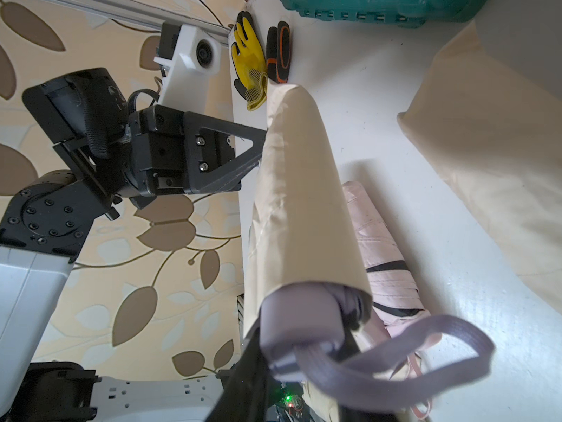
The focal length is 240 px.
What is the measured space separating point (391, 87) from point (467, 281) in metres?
0.173

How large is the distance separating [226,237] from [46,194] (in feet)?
1.767

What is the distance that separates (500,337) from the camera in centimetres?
16.3

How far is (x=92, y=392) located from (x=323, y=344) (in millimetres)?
438

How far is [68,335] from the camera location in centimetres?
63.5

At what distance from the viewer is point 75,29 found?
1.866ft

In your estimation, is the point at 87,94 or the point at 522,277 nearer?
the point at 522,277

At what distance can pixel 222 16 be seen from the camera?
0.606m

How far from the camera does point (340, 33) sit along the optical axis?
266 millimetres

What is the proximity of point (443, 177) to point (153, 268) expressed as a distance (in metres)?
0.733

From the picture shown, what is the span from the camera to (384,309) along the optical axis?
21.4cm

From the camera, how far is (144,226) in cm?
66.9

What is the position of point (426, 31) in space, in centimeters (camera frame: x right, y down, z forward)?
(12.1, -13.8, 18.3)

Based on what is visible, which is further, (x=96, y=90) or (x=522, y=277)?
(x=96, y=90)

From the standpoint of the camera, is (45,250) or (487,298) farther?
(45,250)

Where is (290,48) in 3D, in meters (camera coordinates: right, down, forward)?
(0.017, -0.235, 0.362)

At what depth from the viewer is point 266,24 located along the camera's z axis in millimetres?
430

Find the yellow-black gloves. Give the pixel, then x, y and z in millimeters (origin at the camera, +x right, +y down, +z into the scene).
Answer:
[251, 62], at (-54, -265, 454)
